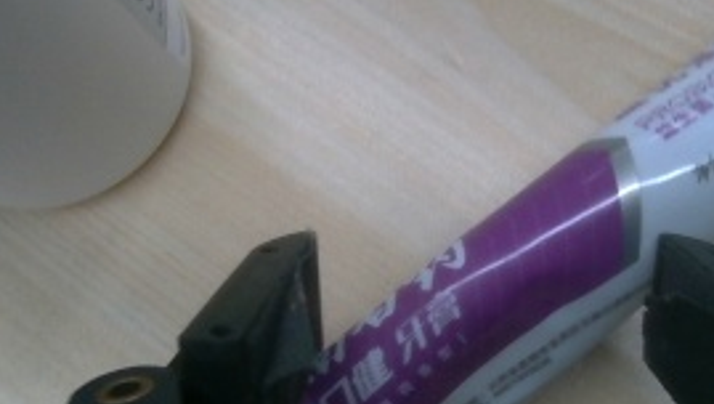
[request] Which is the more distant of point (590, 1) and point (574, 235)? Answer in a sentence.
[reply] Looking at point (590, 1) and point (574, 235), the one further back is point (590, 1).
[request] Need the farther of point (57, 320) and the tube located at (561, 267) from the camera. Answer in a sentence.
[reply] Of the pair point (57, 320) and the tube located at (561, 267), the one farther out is point (57, 320).
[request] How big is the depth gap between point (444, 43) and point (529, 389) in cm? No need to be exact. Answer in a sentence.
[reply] Taking point (529, 389) as the reference, point (444, 43) is farther away by 4 centimetres.
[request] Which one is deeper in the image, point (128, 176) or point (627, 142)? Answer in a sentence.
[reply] Of point (627, 142) and point (128, 176), the camera is farther from point (128, 176).
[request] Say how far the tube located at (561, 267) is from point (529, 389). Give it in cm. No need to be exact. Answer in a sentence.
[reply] In the real scene, the tube located at (561, 267) and point (529, 389) are separated by 3 centimetres, point to point.
